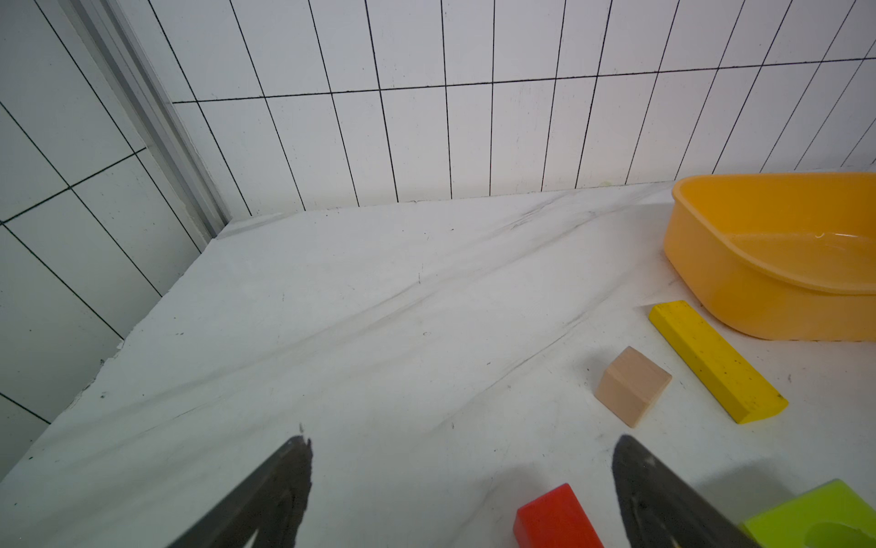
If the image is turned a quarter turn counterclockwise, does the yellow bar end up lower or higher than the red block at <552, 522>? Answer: higher
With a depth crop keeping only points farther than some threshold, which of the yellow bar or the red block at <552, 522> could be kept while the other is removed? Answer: the yellow bar
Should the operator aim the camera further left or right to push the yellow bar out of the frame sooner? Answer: left
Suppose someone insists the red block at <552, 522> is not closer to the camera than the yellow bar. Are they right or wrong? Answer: wrong
